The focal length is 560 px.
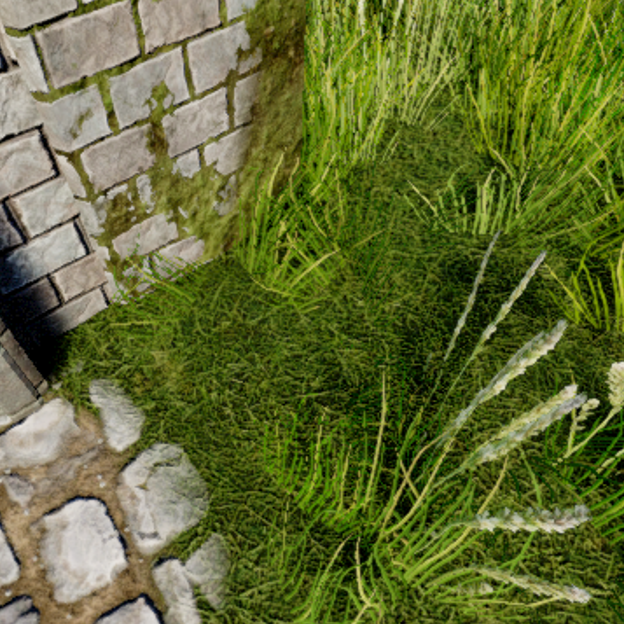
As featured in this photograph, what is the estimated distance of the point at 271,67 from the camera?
205cm

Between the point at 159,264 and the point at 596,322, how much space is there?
1.80 metres

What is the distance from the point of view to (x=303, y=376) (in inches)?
86.6

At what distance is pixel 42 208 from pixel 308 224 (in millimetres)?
1088

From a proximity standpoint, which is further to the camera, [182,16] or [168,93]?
[168,93]

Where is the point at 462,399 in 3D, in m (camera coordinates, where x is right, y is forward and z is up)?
(0.55, 2.18, -0.34)

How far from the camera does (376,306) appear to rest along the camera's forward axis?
7.98ft

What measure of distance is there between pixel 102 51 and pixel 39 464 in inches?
55.1

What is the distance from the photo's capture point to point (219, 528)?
182cm

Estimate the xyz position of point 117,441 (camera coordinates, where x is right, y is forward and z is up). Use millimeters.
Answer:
(-730, 1986, -487)

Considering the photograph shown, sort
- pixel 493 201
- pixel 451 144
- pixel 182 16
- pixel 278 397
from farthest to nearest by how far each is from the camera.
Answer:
pixel 451 144
pixel 493 201
pixel 278 397
pixel 182 16

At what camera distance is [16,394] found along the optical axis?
6.30 ft

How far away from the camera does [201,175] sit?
215 centimetres

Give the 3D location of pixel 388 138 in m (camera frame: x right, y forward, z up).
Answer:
(0.38, 3.10, 0.89)

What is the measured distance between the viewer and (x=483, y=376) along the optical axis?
2247 mm

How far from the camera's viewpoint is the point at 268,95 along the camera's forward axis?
2116 millimetres

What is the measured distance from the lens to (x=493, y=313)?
2434 millimetres

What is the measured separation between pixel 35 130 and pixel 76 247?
0.48m

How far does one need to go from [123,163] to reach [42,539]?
1316 mm

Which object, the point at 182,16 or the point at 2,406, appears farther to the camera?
the point at 2,406

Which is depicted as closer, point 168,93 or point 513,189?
point 168,93

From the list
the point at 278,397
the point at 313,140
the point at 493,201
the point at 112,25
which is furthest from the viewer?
the point at 493,201

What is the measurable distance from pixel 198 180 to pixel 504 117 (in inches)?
72.6
